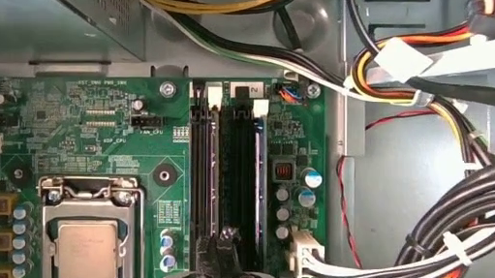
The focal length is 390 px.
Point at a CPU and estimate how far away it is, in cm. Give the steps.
Position in the image: (88, 252)
Opposite edges: (55, 252), (118, 254)
Size in pixels = √((118 − 55)² + (254 − 252)²) = 63 px
True size ≈ 3.1 cm
Distance from the camera = focal length × true size ÷ size in pixels = 390 × 3.1 ÷ 63 = 19.2 cm
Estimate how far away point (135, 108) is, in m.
0.187
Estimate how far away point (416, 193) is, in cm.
20.4
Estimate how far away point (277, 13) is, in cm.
20.2
